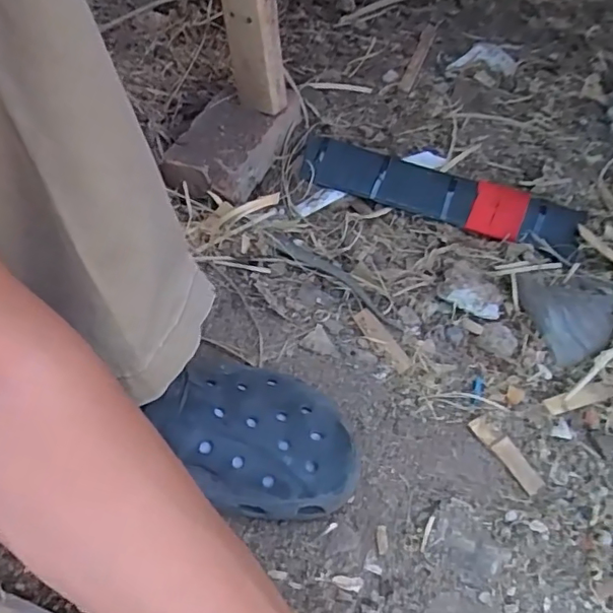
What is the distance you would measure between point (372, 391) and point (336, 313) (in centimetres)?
8.3

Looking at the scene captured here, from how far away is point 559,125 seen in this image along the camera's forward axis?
720mm

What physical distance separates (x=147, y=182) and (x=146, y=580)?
0.598 ft

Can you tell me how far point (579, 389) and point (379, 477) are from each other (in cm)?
19.1

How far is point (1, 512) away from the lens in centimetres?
23.2

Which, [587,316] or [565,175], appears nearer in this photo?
[587,316]

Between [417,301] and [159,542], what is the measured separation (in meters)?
0.337

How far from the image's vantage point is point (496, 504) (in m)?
0.436

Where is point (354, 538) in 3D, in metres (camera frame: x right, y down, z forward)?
(0.035, 0.167, 0.414)

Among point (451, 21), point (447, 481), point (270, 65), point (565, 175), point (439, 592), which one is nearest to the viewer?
point (439, 592)

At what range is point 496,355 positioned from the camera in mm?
502

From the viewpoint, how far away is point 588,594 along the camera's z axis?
1.314 ft

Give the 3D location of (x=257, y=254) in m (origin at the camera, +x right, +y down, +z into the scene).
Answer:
(-0.046, -0.049, 0.540)

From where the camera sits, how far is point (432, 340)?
0.510 m

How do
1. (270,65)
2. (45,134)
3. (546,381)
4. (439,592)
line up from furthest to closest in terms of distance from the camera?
(270,65), (546,381), (439,592), (45,134)

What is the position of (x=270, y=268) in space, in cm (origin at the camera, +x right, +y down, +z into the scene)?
(-3.4, -3.6, 53.7)

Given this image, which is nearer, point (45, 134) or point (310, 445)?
point (45, 134)

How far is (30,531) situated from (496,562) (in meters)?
0.308

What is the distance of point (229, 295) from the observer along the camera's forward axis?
53.8 centimetres

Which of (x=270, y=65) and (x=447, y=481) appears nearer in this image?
(x=447, y=481)

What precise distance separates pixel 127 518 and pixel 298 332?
297 mm

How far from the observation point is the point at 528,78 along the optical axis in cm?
76.1

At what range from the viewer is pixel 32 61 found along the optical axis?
0.226 m
